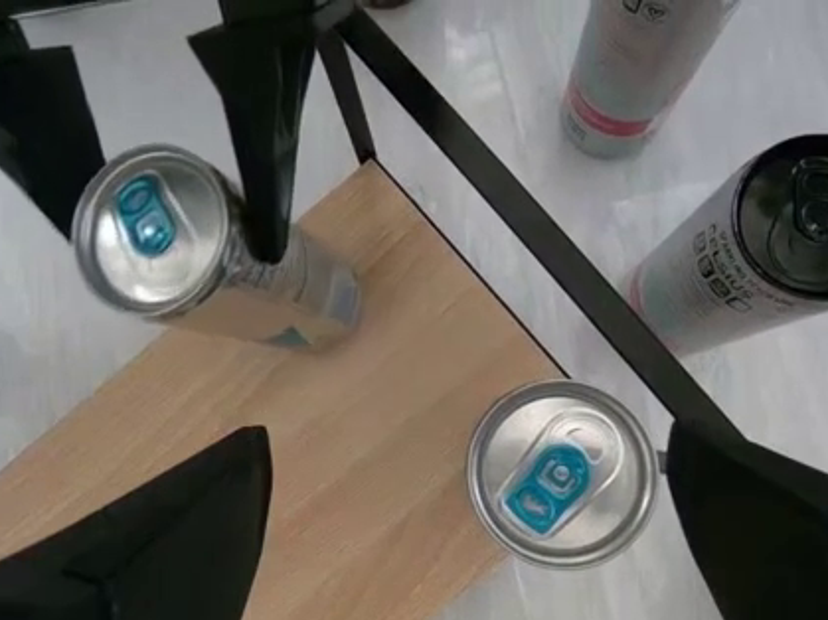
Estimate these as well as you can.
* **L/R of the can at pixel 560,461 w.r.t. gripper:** right
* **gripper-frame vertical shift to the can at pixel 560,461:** 3.0 centimetres down
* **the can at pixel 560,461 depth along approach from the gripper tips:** 5.4 centimetres
